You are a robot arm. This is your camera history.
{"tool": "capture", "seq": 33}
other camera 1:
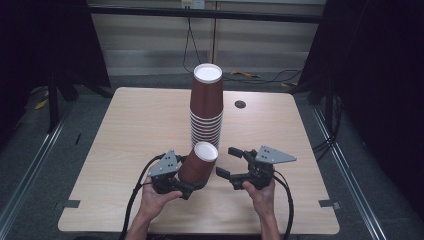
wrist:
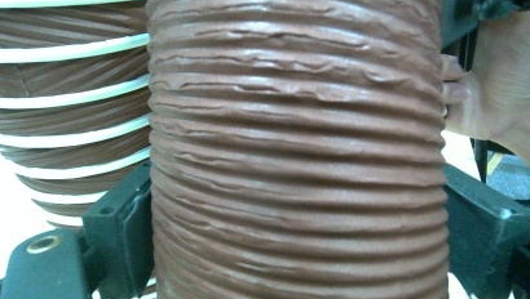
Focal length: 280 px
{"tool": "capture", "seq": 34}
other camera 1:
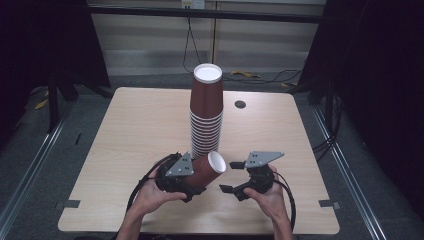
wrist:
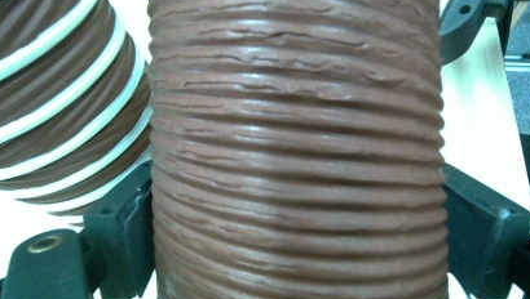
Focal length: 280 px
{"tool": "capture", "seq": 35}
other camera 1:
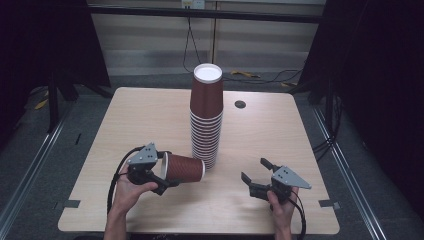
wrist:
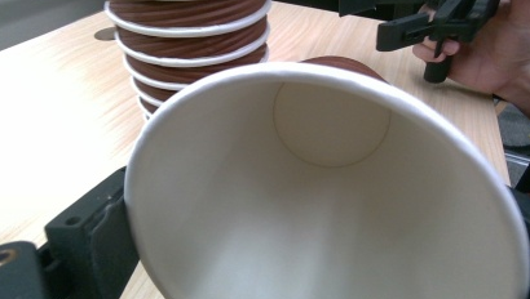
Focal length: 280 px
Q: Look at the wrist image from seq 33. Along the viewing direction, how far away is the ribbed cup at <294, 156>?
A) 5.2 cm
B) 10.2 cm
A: A
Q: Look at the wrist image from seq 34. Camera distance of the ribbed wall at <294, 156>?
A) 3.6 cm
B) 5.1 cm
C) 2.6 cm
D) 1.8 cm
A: B
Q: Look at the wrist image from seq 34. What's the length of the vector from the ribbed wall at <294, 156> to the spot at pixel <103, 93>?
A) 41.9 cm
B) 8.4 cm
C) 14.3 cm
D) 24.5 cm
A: B
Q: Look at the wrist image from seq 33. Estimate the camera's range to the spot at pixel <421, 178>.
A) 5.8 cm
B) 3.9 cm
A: A
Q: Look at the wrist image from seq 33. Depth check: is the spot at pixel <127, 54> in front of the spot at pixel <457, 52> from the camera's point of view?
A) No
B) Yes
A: B
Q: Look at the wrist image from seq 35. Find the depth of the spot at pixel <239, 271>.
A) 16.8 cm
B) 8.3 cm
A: B
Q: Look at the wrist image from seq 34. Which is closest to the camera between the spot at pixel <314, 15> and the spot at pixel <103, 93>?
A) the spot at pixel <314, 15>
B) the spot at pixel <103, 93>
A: A
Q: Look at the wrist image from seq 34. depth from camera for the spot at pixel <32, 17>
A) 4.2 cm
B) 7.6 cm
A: B
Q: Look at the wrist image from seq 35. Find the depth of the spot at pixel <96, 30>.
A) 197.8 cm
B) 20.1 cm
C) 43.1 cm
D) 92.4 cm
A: C
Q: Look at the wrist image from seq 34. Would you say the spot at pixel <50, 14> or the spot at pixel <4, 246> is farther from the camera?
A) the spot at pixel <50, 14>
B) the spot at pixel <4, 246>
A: B
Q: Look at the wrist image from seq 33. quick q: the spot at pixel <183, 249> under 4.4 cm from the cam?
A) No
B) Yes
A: A
